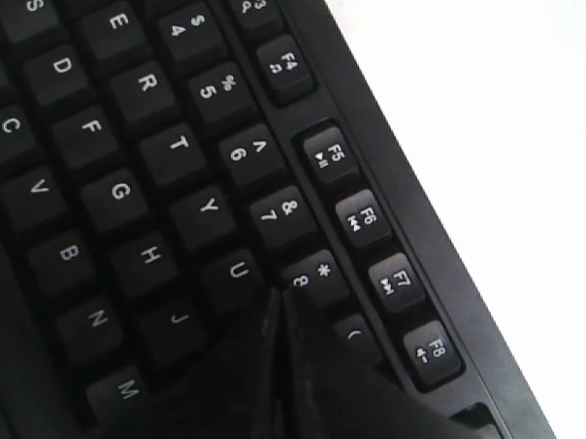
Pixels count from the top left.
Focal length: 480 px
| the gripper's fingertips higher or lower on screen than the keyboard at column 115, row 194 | lower |
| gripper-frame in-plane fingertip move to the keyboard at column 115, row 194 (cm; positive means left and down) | 4.4, -3.3 |
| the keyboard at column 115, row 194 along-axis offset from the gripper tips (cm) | 2.3 |
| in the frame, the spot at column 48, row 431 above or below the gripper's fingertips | below |
